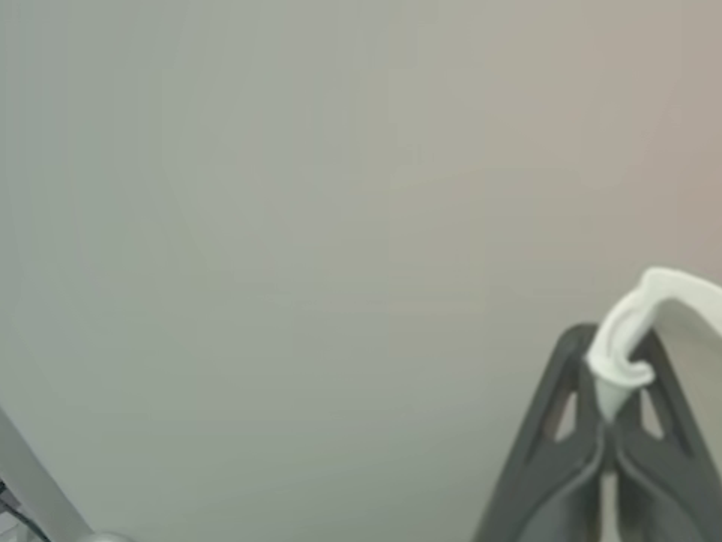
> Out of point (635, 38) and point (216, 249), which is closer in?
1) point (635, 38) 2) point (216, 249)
1) point (635, 38)
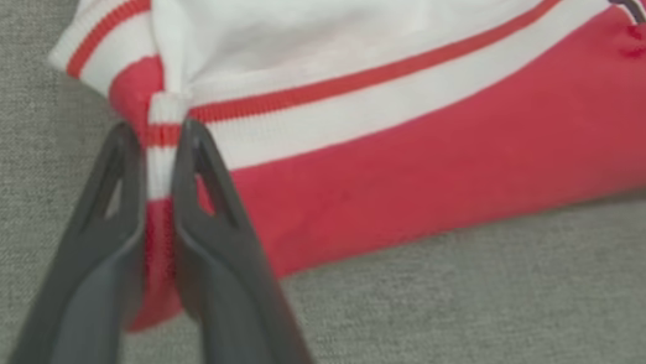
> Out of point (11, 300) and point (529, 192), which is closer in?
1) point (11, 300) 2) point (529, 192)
1) point (11, 300)
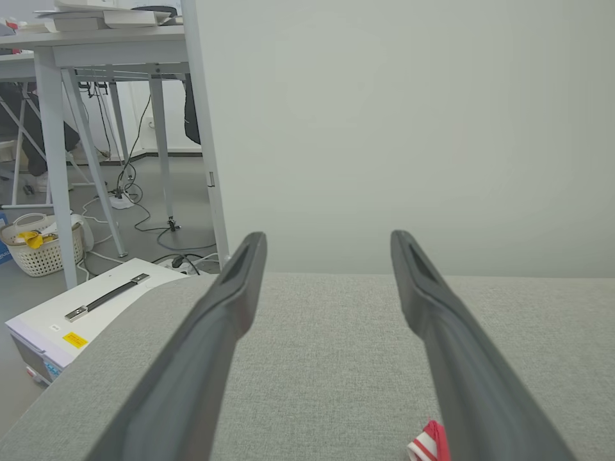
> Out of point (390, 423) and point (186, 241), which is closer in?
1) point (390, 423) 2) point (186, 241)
1) point (390, 423)
